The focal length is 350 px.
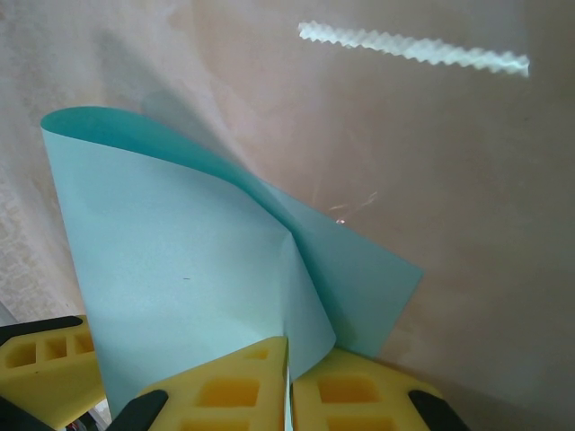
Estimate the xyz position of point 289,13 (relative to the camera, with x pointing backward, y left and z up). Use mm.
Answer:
(-57, 0, 33)

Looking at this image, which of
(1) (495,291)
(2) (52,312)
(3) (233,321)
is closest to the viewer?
(1) (495,291)

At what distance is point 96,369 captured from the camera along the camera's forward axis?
14.2cm

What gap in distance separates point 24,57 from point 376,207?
0.433 feet

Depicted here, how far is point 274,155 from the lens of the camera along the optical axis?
0.071 m

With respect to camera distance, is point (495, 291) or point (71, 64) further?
point (71, 64)

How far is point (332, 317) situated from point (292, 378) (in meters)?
0.017

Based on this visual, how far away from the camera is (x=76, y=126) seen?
0.097 meters

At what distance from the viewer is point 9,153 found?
0.174 m

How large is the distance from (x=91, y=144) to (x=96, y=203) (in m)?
0.018

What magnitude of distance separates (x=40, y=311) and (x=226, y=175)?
309 mm

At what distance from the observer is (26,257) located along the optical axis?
0.248 metres

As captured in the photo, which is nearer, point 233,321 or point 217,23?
point 217,23

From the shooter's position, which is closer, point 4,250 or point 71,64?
point 71,64

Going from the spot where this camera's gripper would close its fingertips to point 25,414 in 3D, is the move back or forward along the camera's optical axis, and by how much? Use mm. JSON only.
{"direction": "forward", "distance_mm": 37}

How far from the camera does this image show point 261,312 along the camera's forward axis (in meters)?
0.086

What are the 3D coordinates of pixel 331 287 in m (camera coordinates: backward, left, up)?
(-0.076, -0.009, -0.015)

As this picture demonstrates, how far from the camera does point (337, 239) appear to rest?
0.070 meters

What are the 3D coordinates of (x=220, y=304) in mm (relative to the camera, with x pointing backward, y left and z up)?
(-92, 17, -22)

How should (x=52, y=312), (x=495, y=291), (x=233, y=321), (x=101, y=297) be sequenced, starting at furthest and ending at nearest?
(x=52, y=312) → (x=101, y=297) → (x=233, y=321) → (x=495, y=291)

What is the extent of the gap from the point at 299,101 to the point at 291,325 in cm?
4.5

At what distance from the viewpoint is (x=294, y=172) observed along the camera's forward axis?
0.070 m

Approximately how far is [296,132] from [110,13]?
5.7 cm

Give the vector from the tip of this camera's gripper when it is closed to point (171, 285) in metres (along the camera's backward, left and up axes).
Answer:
(-0.005, 0.033, 0.017)

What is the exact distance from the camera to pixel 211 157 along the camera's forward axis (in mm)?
81

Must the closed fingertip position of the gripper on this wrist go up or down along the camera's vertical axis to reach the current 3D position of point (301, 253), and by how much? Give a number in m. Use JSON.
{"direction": "up", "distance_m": 0.028}

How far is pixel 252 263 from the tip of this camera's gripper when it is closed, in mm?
29
